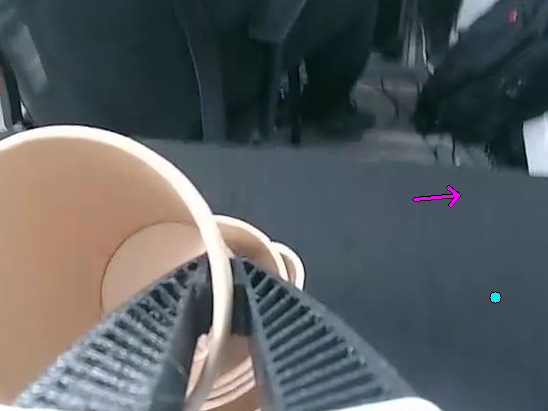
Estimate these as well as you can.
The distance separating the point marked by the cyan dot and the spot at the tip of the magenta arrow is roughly 9.5 centimetres.
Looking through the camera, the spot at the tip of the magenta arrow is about 43.3 centimetres away.
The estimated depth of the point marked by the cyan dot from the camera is 37.7 centimetres.
